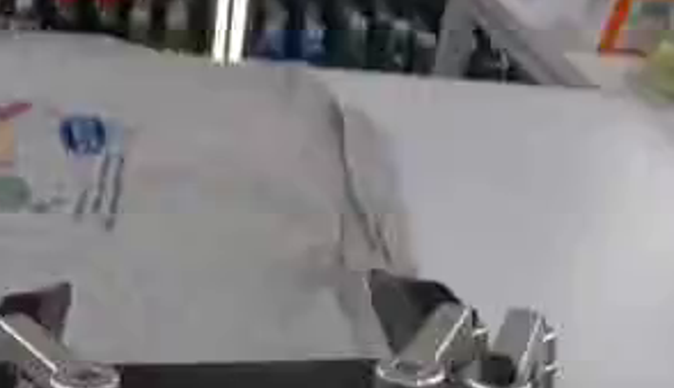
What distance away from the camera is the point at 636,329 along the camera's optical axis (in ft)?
1.462

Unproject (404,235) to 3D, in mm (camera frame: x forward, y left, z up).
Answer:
(477, -39, -24)

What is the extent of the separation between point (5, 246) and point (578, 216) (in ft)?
1.210

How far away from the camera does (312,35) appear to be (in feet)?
4.689

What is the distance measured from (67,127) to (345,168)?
0.198 meters

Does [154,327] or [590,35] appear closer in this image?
[154,327]

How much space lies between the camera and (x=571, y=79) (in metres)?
0.823

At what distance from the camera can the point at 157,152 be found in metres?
0.506

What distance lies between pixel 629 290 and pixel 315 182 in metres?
0.195

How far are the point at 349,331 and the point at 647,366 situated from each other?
0.153 m

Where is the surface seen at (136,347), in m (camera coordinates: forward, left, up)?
(0.349, 0.094, -0.072)

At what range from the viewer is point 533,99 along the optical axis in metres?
0.711

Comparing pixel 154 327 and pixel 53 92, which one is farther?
pixel 53 92

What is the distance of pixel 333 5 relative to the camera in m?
1.538

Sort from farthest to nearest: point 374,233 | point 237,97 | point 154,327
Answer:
point 237,97
point 374,233
point 154,327

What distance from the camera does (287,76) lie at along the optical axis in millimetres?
651

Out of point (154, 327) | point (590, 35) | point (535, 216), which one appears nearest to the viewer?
point (154, 327)

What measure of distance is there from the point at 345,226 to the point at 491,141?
194mm

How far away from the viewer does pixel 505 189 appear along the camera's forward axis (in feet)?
1.820

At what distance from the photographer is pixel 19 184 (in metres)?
0.443

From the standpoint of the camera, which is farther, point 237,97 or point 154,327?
point 237,97

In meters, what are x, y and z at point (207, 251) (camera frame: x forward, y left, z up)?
(0.423, 0.073, -0.032)

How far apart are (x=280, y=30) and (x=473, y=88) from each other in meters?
0.780
